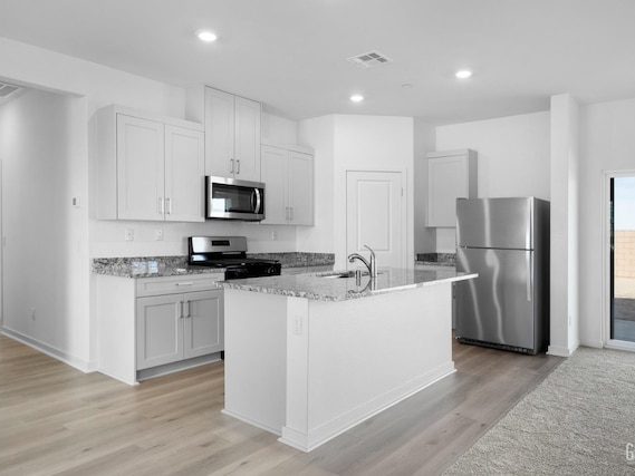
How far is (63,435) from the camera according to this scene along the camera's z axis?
8.94ft

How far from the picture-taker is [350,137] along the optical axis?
558 cm

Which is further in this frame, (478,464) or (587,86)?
(587,86)

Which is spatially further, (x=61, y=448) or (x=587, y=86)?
(x=587, y=86)

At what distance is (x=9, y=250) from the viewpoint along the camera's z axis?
527cm

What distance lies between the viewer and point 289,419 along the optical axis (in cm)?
265

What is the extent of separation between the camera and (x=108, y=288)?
387 cm

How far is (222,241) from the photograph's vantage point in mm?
4919

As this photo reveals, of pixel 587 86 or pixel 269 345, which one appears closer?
pixel 269 345

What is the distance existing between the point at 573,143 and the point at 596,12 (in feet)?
6.89

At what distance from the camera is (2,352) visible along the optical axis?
4.54 m

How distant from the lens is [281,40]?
3.43 m

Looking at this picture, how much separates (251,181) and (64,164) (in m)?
1.75

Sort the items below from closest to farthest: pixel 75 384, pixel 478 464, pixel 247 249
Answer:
pixel 478 464
pixel 75 384
pixel 247 249

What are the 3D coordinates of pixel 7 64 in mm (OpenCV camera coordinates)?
(-2249, -1262, 3398)

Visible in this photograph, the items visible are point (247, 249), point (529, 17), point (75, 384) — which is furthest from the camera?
point (247, 249)

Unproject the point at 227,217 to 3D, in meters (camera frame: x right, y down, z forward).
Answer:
(-0.89, -0.20, 4.61)

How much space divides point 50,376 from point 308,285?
253 cm

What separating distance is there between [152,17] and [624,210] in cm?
487

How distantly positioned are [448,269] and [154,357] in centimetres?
352

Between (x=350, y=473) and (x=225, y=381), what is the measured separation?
3.59ft

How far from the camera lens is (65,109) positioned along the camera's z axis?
13.7 ft

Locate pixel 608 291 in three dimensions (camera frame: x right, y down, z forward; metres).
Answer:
(3.09, 0.57, 5.05)
